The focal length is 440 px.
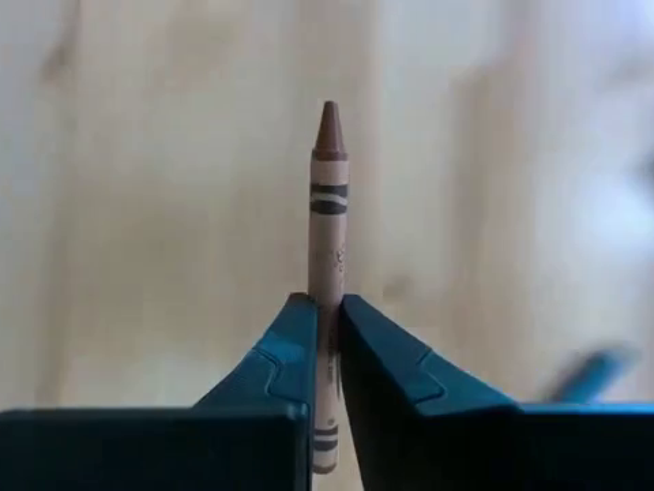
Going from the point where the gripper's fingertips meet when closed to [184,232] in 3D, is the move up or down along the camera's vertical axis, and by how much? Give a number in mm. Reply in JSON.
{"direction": "up", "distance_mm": 22}

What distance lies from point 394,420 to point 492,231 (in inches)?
4.06

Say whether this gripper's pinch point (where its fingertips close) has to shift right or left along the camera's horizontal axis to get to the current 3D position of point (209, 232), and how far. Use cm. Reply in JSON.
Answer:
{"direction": "left", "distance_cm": 3.8}

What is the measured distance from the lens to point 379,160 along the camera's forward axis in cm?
14.3

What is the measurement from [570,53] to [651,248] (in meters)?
0.077

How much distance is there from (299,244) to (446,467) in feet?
0.305

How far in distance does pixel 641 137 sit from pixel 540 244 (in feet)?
0.183

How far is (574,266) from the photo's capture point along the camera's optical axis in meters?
0.163

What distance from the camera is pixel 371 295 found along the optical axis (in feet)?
0.476

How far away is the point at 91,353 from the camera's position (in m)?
0.125

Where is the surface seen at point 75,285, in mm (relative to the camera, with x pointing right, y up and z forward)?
(-72, -12, 123)

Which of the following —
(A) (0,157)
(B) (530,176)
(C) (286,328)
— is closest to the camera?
(C) (286,328)

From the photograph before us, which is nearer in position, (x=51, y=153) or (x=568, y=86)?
(x=51, y=153)

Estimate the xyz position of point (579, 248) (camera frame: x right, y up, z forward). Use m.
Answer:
(0.089, -0.001, 0.164)

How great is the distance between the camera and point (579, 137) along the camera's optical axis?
0.161 m

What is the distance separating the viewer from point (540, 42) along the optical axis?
6.11 inches

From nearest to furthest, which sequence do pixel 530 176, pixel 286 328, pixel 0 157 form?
pixel 286 328, pixel 0 157, pixel 530 176

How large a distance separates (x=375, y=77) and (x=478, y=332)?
3.59 inches

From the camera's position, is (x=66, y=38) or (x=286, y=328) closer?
(x=286, y=328)

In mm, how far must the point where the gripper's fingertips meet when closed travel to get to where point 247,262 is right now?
39

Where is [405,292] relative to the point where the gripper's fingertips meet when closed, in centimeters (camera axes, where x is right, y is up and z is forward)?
(2.2, 0.3, 3.8)

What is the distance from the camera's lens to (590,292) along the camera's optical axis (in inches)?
6.53

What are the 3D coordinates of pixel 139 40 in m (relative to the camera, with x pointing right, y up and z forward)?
(-0.054, 0.059, 0.124)

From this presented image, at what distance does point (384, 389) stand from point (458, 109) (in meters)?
0.108

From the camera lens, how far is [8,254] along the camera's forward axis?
11.8cm

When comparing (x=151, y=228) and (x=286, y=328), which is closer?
(x=286, y=328)

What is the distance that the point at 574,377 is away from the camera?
166mm
